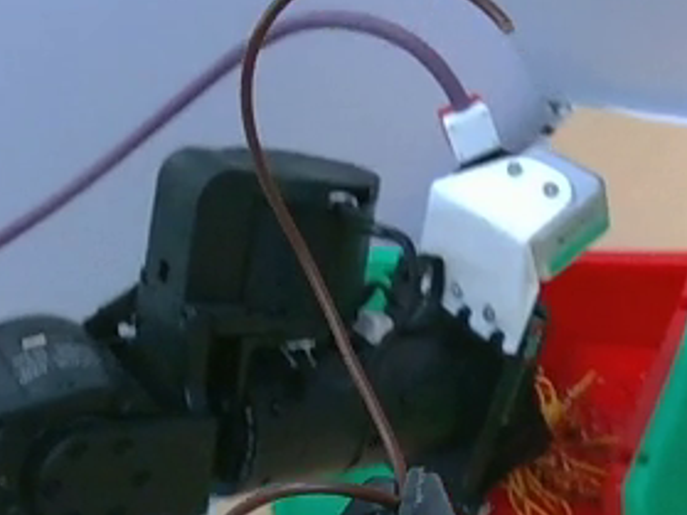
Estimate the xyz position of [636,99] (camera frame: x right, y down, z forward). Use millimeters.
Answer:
(218, -117, 723)

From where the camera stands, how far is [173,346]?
29.9cm

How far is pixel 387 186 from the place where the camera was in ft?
2.419

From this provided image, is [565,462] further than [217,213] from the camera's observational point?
Yes

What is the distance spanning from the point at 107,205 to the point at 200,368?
0.353 m

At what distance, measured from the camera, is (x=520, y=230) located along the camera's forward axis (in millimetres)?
342

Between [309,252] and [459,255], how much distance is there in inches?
3.16

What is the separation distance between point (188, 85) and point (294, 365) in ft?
1.157

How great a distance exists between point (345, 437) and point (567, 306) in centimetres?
25.9

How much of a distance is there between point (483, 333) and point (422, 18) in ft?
1.306

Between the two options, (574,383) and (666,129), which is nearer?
(574,383)

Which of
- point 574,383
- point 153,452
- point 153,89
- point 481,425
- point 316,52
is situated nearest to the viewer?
point 153,452

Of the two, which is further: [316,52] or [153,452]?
[316,52]

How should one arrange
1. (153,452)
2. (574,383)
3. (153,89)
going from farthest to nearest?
(153,89)
(574,383)
(153,452)

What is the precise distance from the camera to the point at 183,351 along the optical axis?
0.971 ft

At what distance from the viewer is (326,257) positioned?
12.46 inches

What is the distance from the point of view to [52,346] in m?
0.298

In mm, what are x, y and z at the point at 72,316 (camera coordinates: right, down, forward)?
(-171, 39, 636)

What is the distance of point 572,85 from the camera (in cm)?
77.3

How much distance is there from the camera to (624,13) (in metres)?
0.669

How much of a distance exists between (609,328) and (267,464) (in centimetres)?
30.0

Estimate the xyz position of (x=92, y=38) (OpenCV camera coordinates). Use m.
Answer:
(-0.145, -0.126, 0.603)

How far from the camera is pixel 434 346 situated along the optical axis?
366 millimetres
